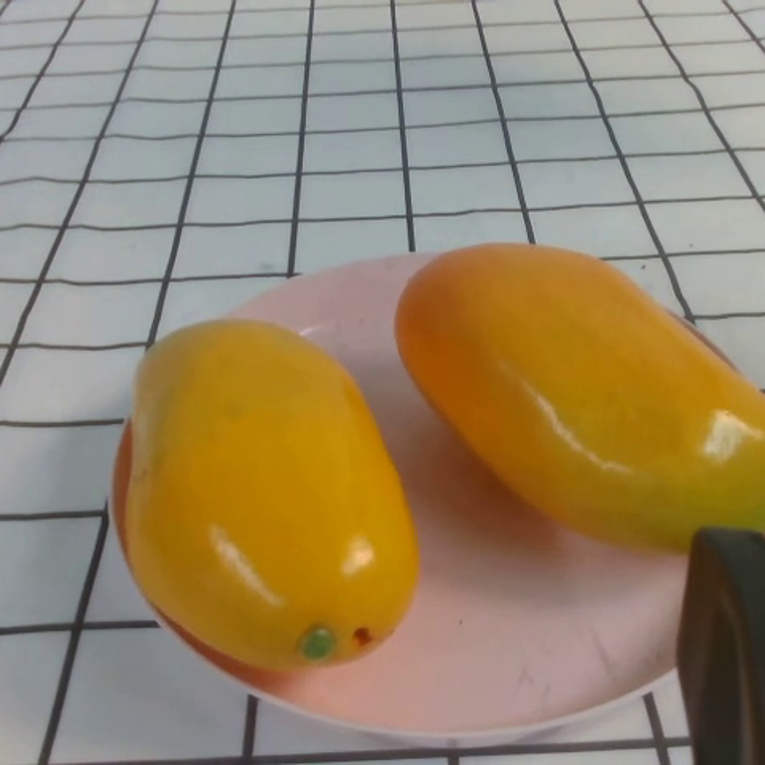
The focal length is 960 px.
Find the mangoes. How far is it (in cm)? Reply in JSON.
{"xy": [590, 391], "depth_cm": 22.3}
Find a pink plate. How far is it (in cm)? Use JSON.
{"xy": [510, 639], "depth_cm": 24.5}
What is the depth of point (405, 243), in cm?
38.5
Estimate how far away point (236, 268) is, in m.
0.379
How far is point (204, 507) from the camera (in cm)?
20.0
